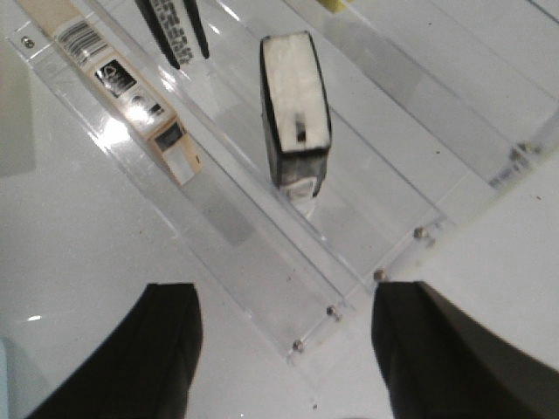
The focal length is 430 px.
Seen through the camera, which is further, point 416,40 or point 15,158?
point 416,40

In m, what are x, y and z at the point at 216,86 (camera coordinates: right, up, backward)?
(-0.049, 0.091, -0.347)

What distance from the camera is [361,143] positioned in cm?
33.7

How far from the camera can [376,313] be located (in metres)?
0.111

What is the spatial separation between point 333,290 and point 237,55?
0.671ft

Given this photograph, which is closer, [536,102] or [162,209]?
[162,209]

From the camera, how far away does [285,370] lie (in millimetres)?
290

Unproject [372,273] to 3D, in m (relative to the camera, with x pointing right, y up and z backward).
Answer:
(0.068, -0.053, -0.308)

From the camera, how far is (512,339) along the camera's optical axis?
0.296 metres

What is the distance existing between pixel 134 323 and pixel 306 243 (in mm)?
226

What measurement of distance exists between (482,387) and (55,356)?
0.295 meters

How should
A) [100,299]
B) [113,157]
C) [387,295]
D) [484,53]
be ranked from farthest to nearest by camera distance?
[484,53]
[113,157]
[100,299]
[387,295]

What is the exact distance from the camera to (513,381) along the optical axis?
0.070m

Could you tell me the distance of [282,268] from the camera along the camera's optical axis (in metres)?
0.309

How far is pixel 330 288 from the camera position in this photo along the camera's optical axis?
0.305 metres

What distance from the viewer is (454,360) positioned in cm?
8.4

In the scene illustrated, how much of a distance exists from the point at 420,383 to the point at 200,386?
0.240 m

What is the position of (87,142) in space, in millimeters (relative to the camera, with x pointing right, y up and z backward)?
(-147, 44, -336)

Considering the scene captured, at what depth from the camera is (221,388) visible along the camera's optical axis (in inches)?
11.32

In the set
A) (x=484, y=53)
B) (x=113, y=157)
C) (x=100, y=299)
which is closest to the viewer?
(x=100, y=299)

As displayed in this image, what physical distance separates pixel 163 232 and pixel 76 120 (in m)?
0.117

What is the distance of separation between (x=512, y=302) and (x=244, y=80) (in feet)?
0.850
